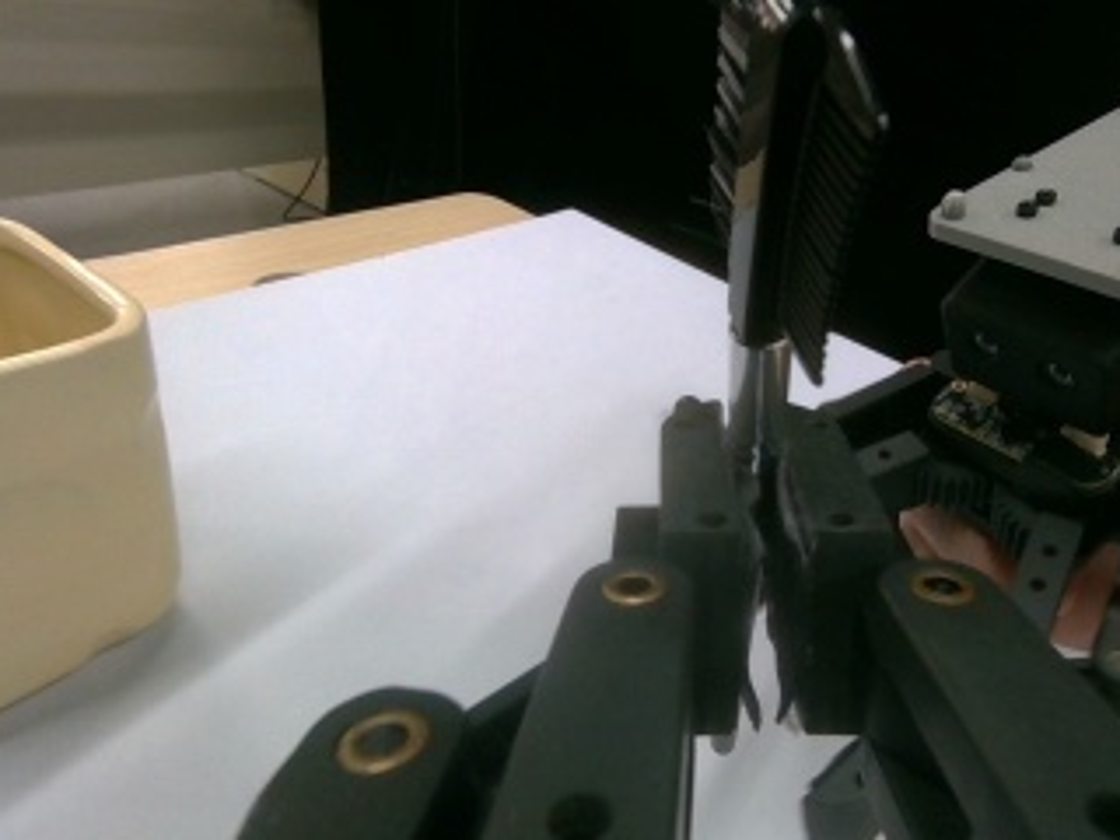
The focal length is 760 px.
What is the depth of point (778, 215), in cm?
7.9
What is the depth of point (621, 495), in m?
0.35
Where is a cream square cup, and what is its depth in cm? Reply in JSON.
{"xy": [50, 470], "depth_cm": 18.0}
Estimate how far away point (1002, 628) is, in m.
0.07
